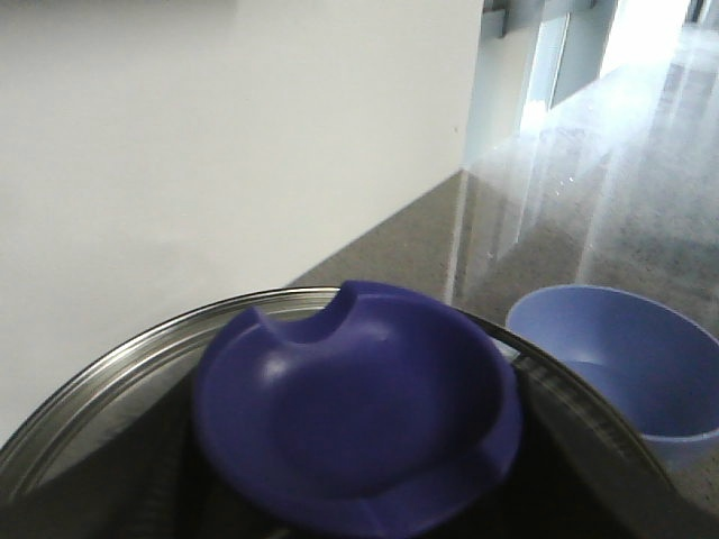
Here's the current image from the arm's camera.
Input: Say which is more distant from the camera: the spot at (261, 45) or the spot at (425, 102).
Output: spot at (425, 102)
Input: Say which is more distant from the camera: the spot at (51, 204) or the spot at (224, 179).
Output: spot at (224, 179)
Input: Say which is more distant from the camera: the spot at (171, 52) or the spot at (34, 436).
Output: spot at (171, 52)
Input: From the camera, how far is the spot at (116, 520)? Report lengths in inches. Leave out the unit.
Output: 2.9
